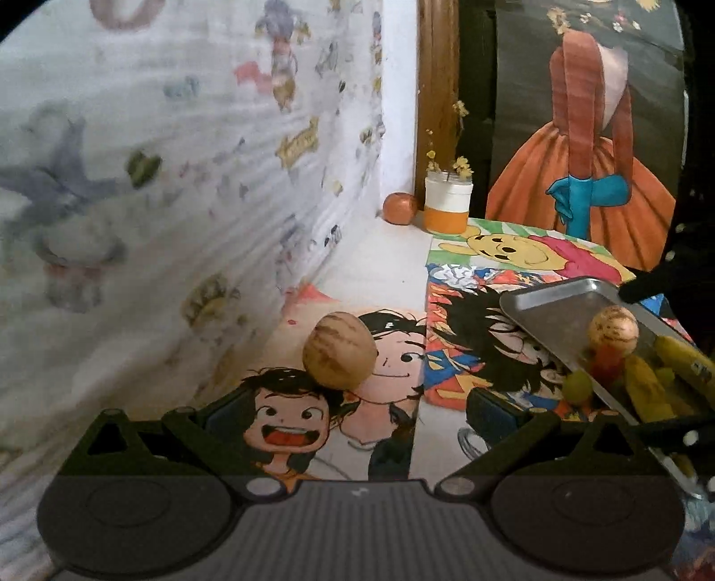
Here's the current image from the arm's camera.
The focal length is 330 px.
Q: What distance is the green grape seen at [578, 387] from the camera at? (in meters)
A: approx. 0.202 m
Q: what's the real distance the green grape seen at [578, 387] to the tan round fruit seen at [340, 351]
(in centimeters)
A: approx. 17.6 cm
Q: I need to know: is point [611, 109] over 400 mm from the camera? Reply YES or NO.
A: YES
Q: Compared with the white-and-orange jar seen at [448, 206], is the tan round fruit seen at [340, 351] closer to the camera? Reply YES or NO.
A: YES
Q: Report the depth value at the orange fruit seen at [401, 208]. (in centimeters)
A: approx. 56.3 cm
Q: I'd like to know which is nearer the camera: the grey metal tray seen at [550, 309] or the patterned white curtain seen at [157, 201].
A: the patterned white curtain
